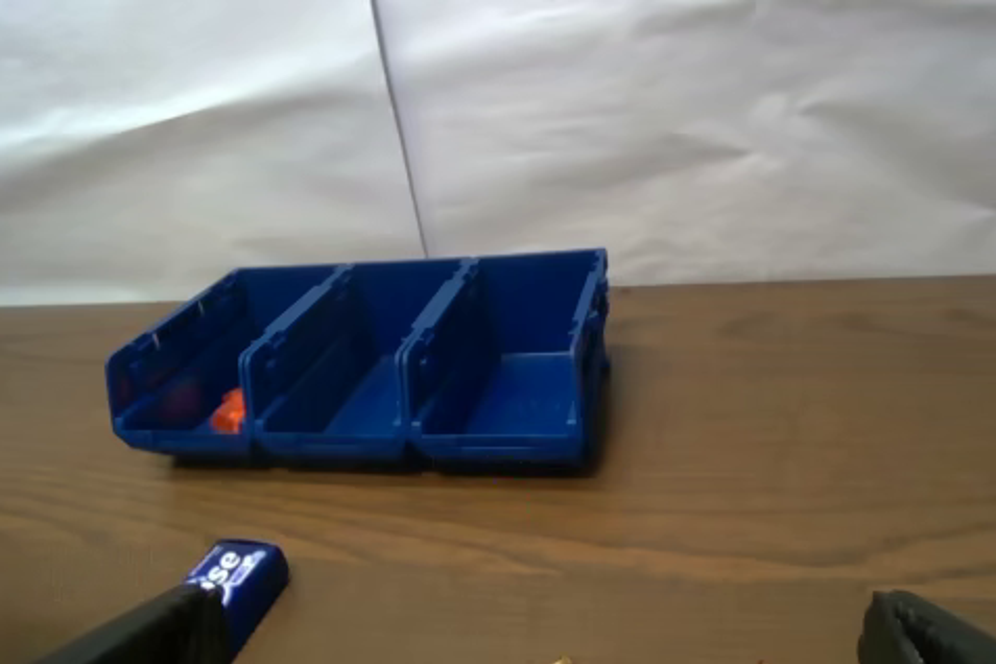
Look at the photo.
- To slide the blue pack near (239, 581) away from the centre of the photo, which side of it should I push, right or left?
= right
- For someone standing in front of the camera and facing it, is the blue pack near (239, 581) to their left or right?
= right
